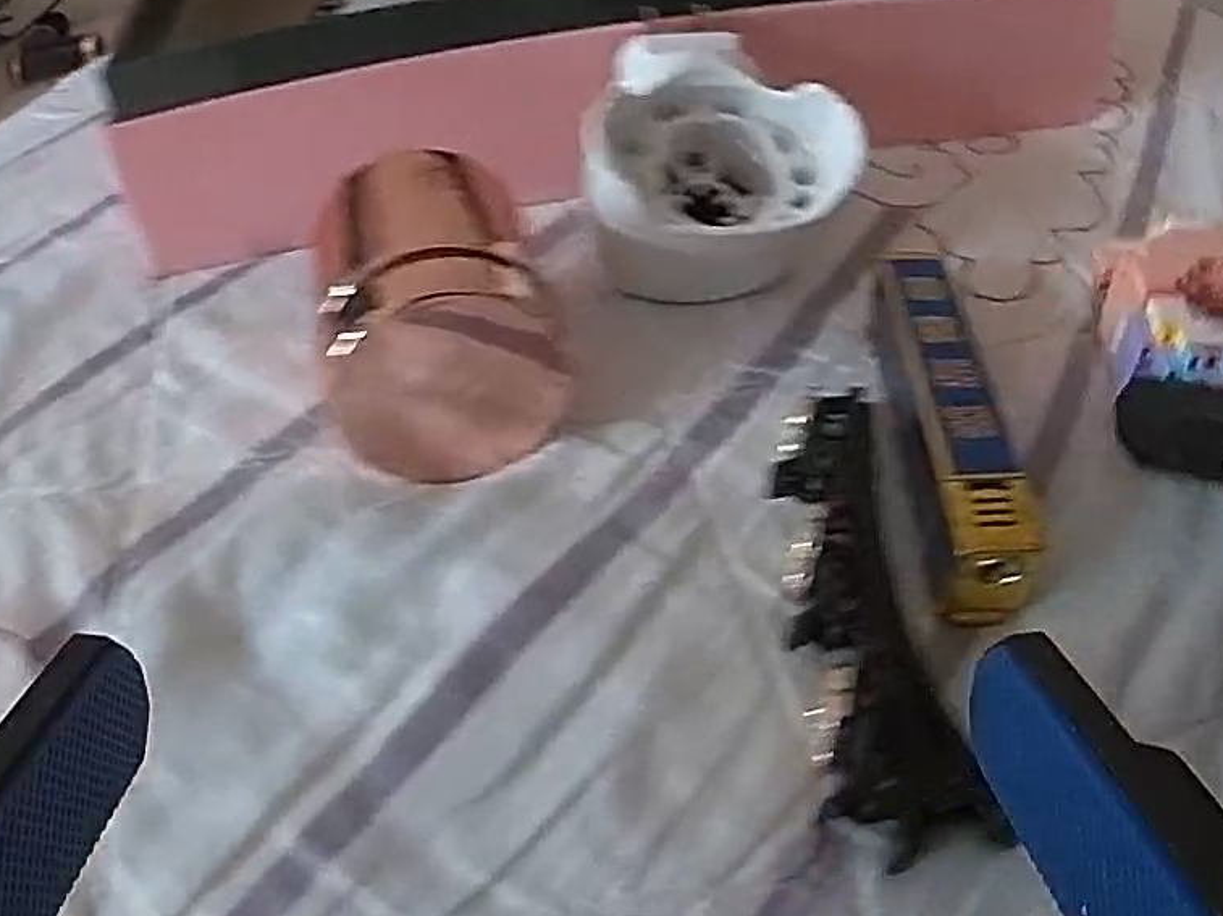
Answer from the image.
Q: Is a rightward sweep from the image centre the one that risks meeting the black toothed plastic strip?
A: yes
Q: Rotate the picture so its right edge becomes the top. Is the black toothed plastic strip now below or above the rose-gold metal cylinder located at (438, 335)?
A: above
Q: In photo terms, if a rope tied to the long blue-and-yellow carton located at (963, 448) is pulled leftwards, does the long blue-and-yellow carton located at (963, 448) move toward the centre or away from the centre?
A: toward the centre
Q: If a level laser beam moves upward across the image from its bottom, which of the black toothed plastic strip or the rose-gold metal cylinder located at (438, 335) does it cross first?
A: the black toothed plastic strip
